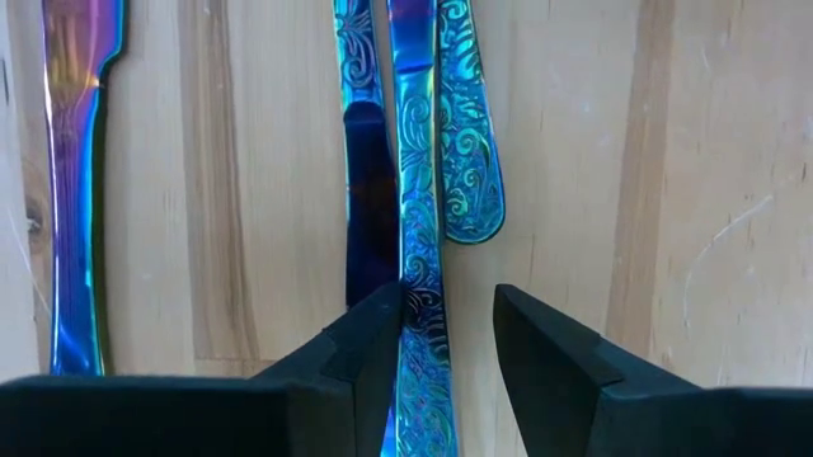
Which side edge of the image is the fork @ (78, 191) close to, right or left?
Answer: left
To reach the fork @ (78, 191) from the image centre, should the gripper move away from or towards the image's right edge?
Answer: away from
